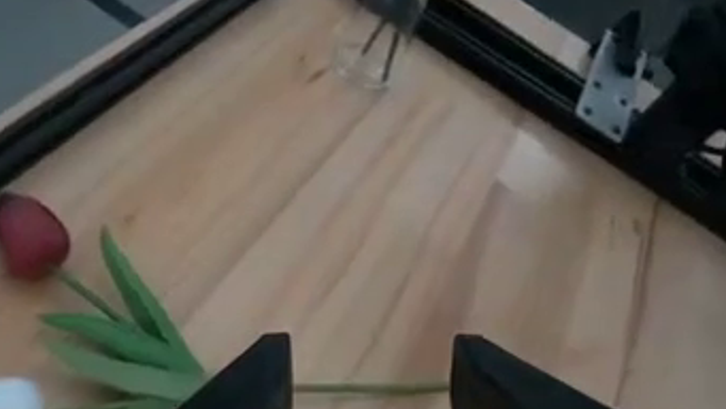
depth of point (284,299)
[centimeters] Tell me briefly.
It's about 40.9 cm away.
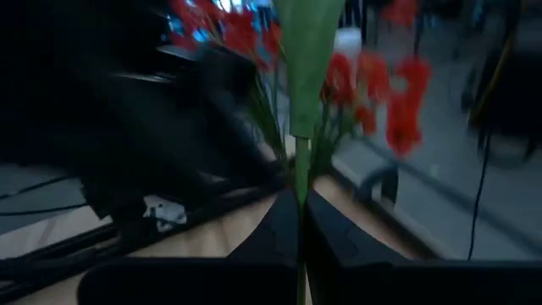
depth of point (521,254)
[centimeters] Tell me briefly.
It's about 125.6 cm away.
